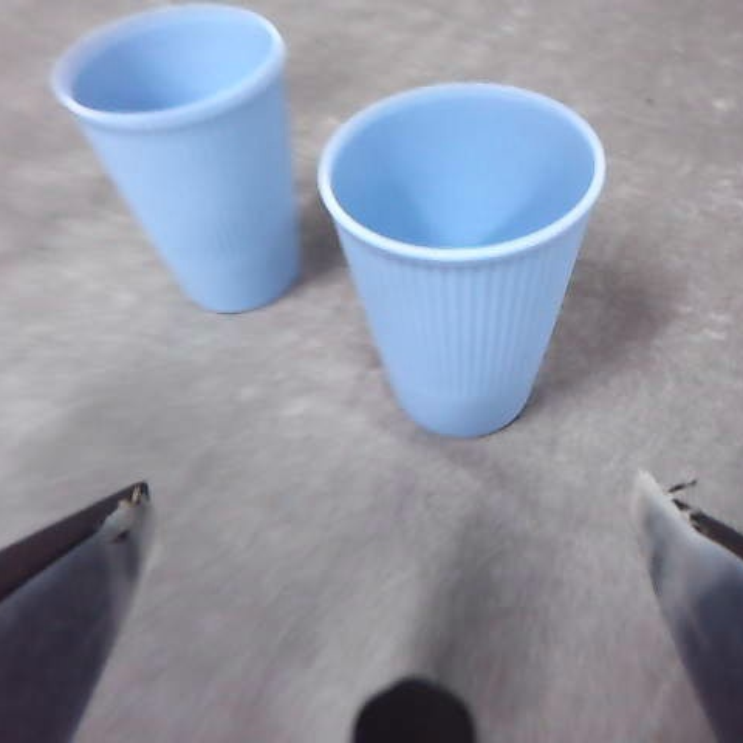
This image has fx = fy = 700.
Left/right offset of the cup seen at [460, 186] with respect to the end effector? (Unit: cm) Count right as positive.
+2.1

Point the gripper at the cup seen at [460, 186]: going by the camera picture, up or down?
up

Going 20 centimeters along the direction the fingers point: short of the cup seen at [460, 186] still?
no

